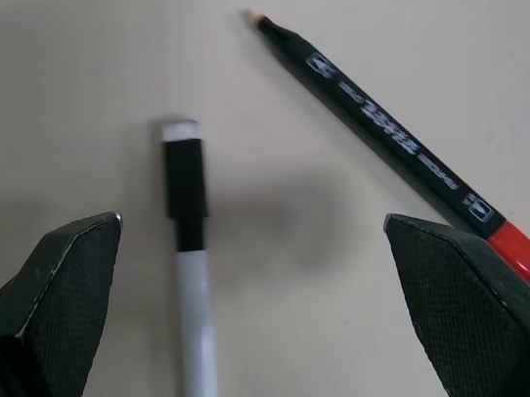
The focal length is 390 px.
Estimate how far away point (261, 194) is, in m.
0.121
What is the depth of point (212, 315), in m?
0.113
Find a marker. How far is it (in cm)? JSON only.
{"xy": [426, 173], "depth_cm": 11.6}
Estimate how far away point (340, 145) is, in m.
0.126
